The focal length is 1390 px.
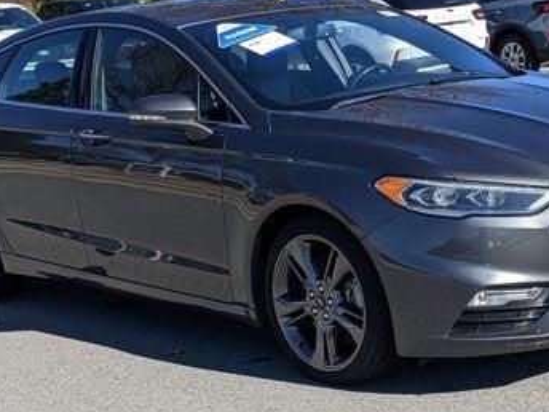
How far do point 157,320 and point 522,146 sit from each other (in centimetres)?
262

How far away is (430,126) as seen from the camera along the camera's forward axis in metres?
5.60

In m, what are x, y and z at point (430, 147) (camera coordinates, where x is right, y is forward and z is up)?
(0.61, 5.42, 0.23)

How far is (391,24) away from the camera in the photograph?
7.01 meters

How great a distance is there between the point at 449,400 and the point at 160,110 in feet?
5.84

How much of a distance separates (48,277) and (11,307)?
27.8 inches

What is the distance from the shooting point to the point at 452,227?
17.1 feet

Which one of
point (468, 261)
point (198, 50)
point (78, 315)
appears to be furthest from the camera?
point (78, 315)

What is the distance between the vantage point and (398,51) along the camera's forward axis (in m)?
6.74

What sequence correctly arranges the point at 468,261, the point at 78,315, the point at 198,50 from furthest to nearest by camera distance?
the point at 78,315, the point at 198,50, the point at 468,261

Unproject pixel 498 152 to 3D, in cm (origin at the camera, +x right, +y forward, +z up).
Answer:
(87, 534, 21)

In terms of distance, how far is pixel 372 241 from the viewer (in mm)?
5348

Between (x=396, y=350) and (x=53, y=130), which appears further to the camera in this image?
(x=53, y=130)

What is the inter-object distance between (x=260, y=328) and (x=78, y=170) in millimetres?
1364

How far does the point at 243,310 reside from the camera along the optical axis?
608 centimetres

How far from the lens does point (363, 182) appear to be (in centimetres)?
544

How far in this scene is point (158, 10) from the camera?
6945 mm

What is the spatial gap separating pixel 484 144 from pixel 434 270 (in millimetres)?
565

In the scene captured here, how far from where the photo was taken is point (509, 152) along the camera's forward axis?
5.34m

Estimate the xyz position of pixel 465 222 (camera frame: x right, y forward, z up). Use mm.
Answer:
(717, 5196, -63)

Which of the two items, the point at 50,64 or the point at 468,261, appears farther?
the point at 50,64

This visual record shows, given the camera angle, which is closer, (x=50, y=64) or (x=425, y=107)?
(x=425, y=107)

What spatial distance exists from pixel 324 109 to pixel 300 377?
116cm
